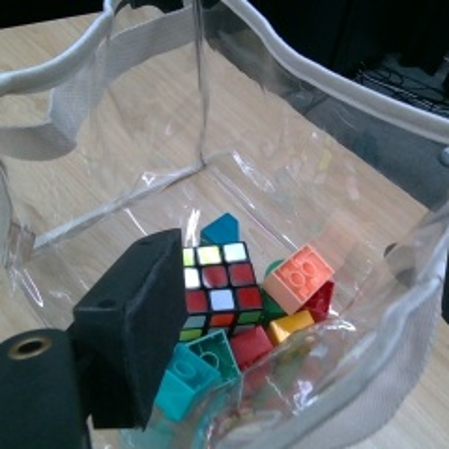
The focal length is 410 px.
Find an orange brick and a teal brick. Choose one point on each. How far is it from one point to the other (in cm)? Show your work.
Orange brick: at (309, 275), depth: about 30.8 cm
Teal brick: at (193, 367), depth: about 24.1 cm
Offset across the image: about 8.7 cm
Depth offset = 30.8 - 24.1 = 6.7 cm
Total distance = sqrt(offset across the image^2 + depth offset^2) = sqrt(8.7^2 + 6.7^2) = 11.0 cm
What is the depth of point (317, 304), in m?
0.312
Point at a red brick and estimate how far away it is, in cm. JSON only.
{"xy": [253, 345], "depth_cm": 27.9}
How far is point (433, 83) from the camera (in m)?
1.990
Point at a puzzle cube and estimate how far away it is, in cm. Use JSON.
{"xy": [217, 285], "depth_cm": 27.3}
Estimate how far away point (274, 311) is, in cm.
29.9
